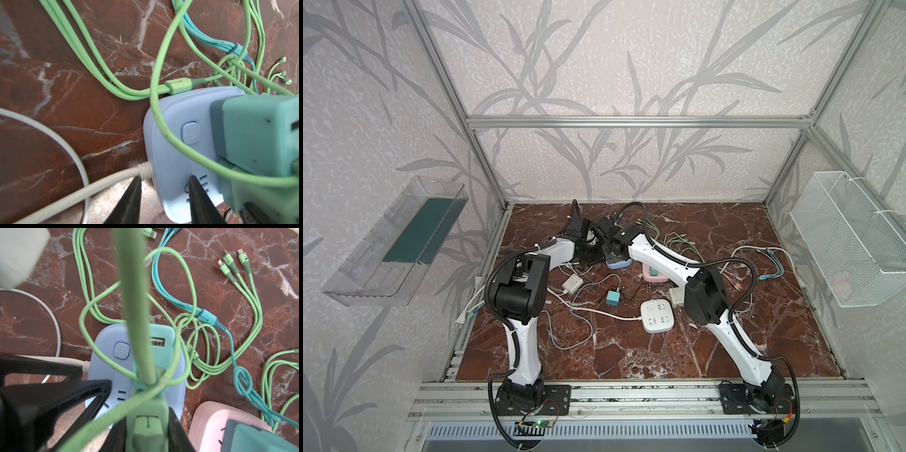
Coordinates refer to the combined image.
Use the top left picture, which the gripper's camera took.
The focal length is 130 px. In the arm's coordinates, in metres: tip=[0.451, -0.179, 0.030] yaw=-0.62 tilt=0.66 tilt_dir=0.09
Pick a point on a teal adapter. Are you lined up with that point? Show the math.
Teal adapter: pixel (262, 131)
Going straight down, the gripper lands at: (163, 184)
Offset right in the image ≈ 0.026 m
Offset up in the image ≈ 0.043 m
Image right, in the arm's axes = (cos(yaw), sin(yaw)) = (cos(-0.62), sin(-0.62)) = (0.814, -0.581)
Image up, in the arm's axes = (-sin(yaw), cos(yaw)) = (0.581, 0.814)
Move = offset right × image right + offset up × image up = 0.026 × (0.814, -0.581) + 0.043 × (0.581, 0.814) = (0.046, 0.020) m
New position = tip + move = (0.451, -0.179) + (0.046, 0.020) = (0.497, -0.159) m
Length of the move = √(0.046² + 0.020²) = 0.050 m
Lined up (within 0.02 m)? 0.050 ≥ 0.02, so no
